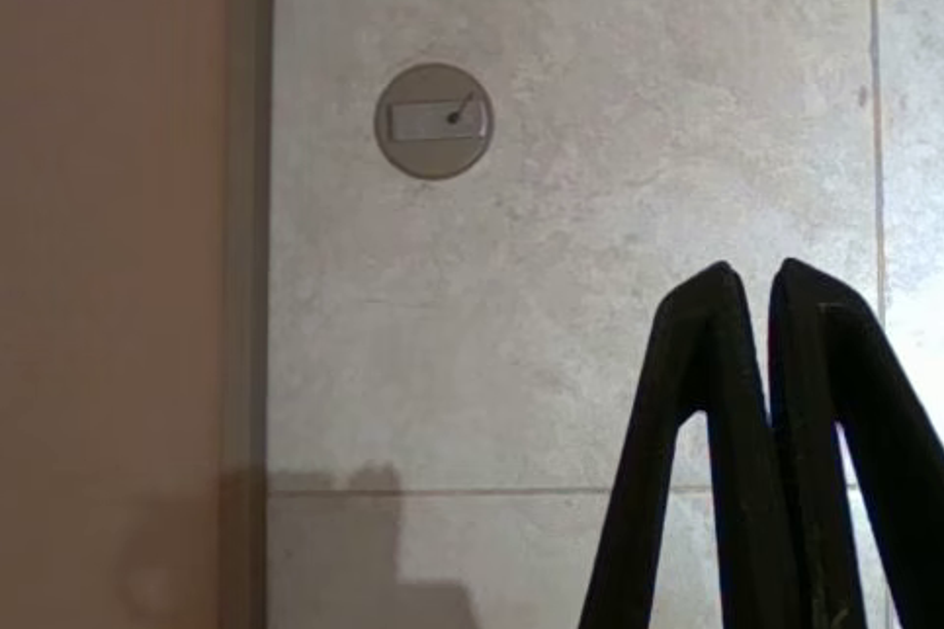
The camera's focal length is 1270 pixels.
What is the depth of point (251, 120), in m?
0.611
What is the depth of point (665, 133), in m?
0.635
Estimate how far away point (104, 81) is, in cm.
46.4
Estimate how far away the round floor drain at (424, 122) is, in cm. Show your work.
Real size ≈ 5.8 cm
Endpoints: (376, 122), (491, 122)
Size in the image = 491 - 376 = 115 px
Depth = focal length * real size / size in the image = 1270 * 5.8 / 115 = 64.1 cm
